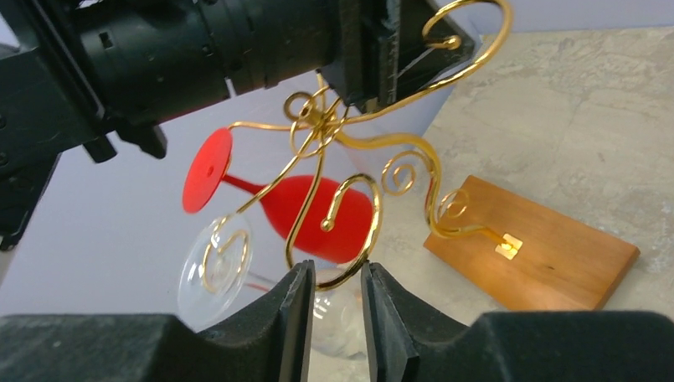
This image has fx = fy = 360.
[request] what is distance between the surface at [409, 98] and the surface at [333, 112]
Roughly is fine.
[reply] Straight line: 5 cm.
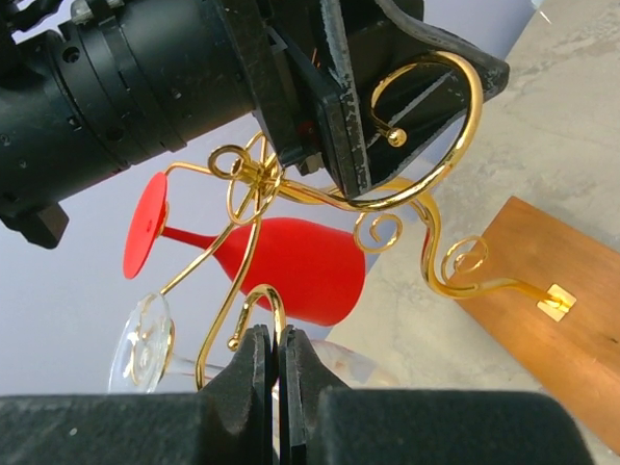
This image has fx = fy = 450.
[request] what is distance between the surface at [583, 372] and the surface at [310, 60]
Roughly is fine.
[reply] Straight line: 34 cm.
